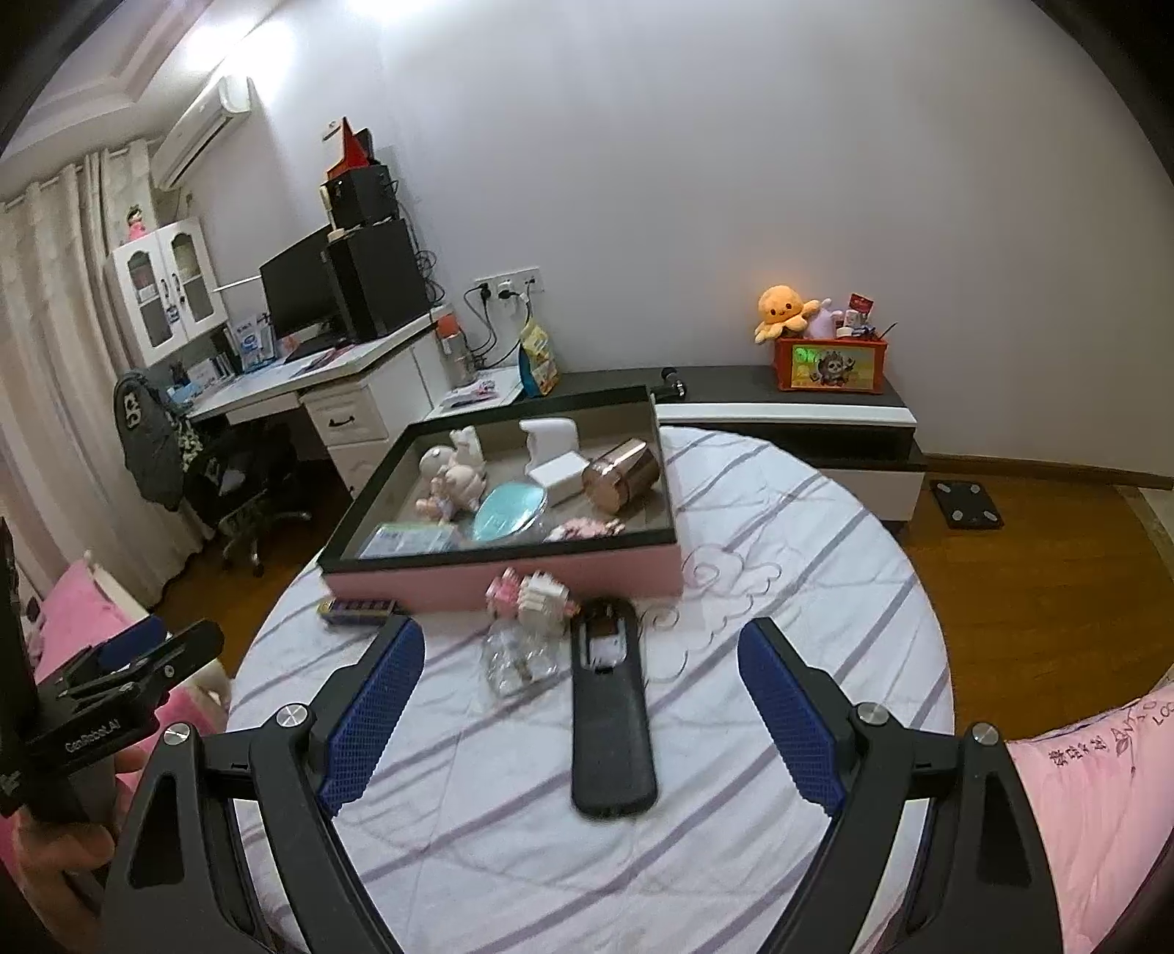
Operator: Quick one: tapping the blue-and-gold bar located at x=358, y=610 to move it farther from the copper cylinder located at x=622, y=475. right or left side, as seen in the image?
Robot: right
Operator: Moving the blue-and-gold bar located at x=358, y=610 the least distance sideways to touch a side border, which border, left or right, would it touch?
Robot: left
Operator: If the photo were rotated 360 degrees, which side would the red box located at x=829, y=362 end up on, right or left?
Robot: right
